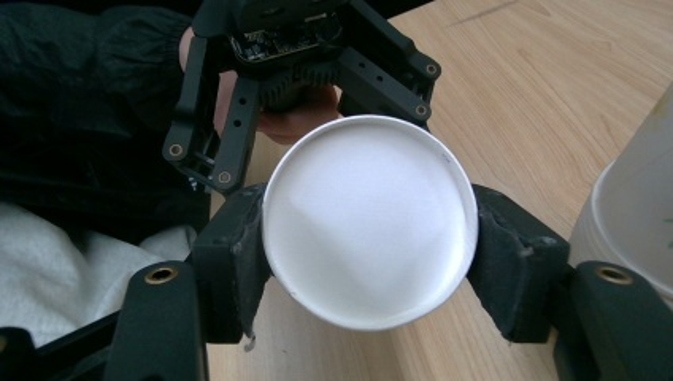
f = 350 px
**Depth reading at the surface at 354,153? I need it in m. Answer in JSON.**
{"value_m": 0.084}

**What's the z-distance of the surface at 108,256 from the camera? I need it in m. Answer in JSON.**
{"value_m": 0.303}

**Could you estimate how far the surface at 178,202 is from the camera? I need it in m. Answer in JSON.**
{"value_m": 0.357}

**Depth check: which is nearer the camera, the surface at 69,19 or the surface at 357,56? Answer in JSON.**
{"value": "surface at 357,56"}

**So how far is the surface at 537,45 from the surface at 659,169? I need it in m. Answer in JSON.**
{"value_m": 0.304}

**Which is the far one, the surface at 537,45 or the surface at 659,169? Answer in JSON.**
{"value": "surface at 537,45"}

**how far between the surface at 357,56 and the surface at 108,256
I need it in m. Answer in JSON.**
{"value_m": 0.285}

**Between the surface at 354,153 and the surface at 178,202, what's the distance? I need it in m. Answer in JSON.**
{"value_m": 0.321}

